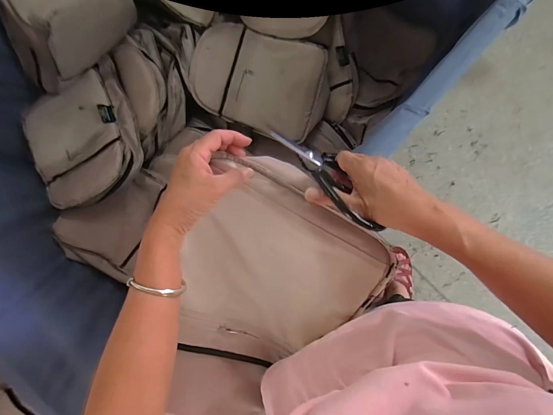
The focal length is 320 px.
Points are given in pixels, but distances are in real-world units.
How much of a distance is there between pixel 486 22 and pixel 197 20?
0.739 meters

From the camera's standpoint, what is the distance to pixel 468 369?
0.270m

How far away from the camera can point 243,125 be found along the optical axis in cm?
97.2

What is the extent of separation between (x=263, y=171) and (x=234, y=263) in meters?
0.133

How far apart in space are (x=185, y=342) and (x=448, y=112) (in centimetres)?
114.9

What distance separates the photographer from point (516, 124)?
42.66 inches

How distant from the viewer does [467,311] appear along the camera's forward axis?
1.369ft

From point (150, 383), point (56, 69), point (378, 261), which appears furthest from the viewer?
point (56, 69)

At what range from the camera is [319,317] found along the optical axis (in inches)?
17.38

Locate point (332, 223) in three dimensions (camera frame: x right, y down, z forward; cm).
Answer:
(7.0, 2.0, 39.7)

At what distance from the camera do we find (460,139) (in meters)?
1.132

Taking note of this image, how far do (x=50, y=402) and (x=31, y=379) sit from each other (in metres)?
0.055

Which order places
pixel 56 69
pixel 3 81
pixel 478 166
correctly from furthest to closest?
pixel 478 166
pixel 3 81
pixel 56 69

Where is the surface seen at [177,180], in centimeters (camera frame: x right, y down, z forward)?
(-11.0, -3.0, 35.5)

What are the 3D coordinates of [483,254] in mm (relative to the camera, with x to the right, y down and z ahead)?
(191, 44, 294)

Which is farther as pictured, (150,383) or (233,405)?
(233,405)

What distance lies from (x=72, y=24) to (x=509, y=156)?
4.405 ft

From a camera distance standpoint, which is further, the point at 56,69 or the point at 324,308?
the point at 56,69

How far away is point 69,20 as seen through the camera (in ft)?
2.258

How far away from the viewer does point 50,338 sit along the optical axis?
0.650m

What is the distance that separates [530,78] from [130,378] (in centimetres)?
143.3

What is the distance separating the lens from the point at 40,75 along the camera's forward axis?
2.694ft

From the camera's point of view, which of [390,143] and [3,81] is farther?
[3,81]
